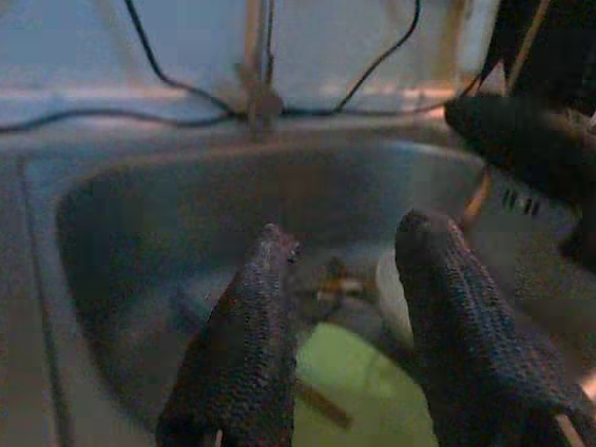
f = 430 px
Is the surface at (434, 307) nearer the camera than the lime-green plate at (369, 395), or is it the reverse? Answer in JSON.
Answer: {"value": "surface at (434, 307)"}
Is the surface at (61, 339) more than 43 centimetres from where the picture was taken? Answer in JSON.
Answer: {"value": false}
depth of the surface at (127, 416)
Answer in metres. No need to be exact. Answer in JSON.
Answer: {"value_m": 0.17}
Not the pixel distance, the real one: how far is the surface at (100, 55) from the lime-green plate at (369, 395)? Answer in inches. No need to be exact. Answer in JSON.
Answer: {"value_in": 17}
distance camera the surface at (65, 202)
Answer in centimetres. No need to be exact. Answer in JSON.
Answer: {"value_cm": 32}
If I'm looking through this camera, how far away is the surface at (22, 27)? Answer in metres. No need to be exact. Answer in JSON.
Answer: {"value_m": 0.39}
